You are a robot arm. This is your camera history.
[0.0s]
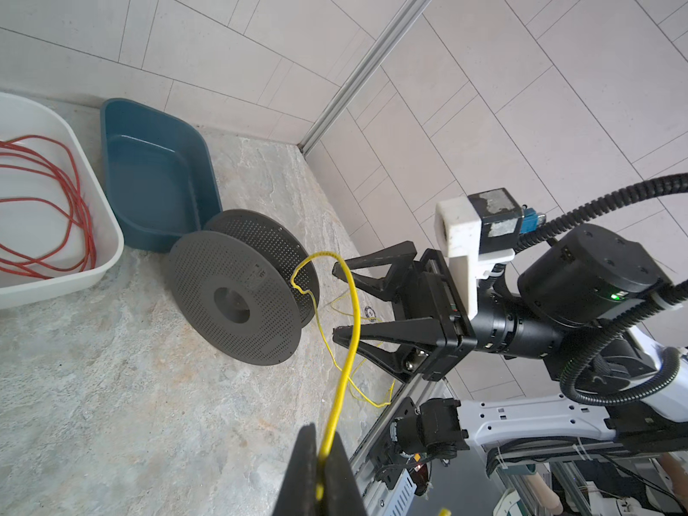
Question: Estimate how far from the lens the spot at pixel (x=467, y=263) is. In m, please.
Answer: 0.212 metres.

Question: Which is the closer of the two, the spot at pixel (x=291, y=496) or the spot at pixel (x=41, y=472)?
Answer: The spot at pixel (x=291, y=496).

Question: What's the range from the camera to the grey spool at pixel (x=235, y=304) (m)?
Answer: 0.372 metres.

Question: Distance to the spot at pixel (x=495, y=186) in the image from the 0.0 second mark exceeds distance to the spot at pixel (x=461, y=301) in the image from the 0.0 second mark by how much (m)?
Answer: 0.500 metres.

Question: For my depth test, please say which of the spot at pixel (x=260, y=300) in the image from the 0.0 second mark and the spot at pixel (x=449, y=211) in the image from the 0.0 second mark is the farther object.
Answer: The spot at pixel (x=260, y=300) in the image from the 0.0 second mark.

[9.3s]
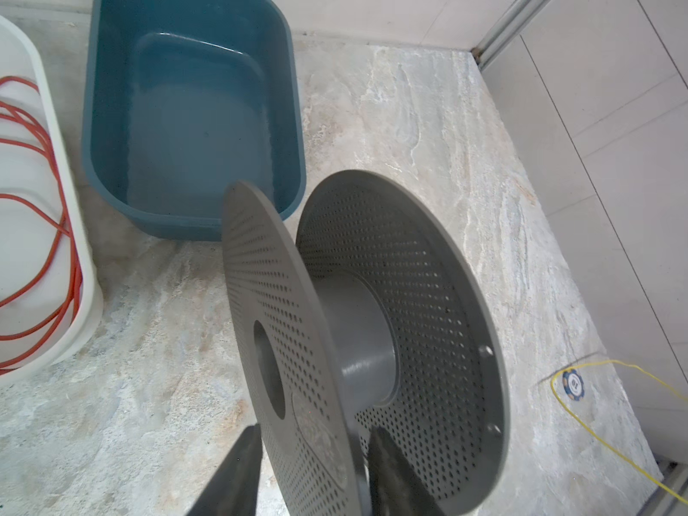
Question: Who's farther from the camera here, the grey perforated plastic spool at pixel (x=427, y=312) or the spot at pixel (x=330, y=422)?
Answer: The grey perforated plastic spool at pixel (x=427, y=312).

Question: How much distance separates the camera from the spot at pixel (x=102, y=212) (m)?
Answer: 0.230 metres.

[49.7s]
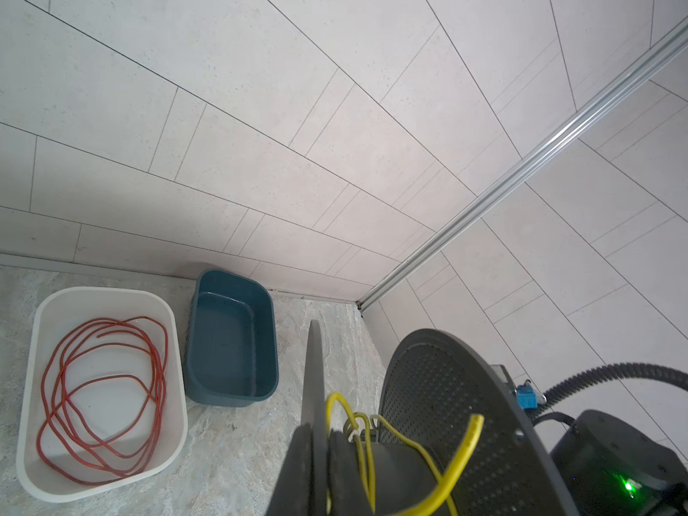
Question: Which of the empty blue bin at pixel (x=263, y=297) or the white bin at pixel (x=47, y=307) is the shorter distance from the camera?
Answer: The white bin.

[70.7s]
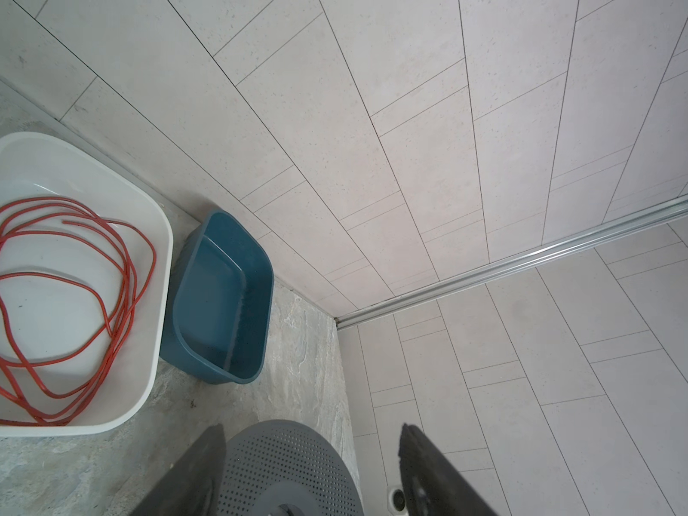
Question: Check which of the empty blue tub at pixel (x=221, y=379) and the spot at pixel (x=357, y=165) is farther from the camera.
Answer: The spot at pixel (x=357, y=165).

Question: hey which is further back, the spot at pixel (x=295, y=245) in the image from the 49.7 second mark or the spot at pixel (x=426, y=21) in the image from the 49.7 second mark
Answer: The spot at pixel (x=295, y=245) in the image from the 49.7 second mark.

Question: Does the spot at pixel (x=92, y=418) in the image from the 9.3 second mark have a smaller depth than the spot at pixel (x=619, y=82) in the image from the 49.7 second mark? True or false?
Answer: True.

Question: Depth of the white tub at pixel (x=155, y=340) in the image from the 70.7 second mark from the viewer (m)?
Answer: 0.271 metres.

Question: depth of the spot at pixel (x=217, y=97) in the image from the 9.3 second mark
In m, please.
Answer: 0.312 metres.

